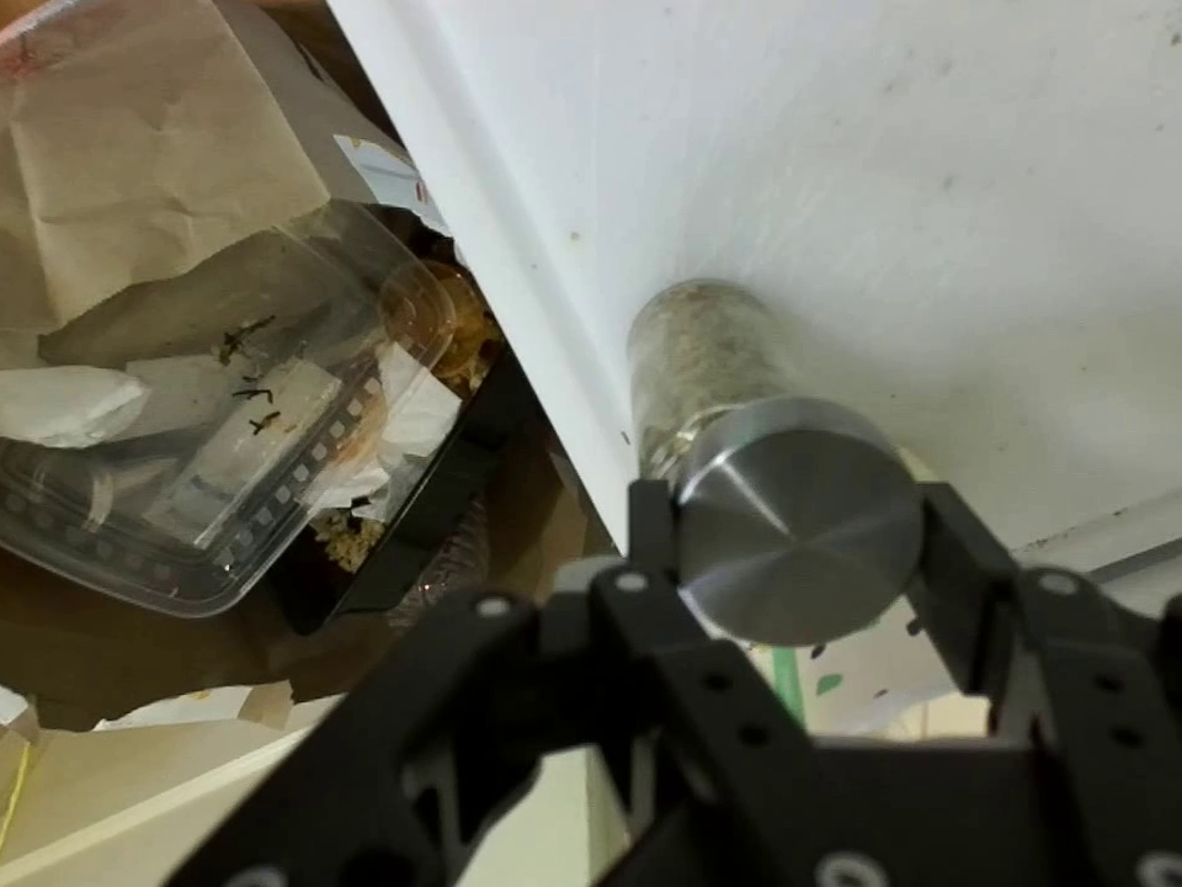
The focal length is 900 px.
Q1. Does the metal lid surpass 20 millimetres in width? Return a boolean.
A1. True

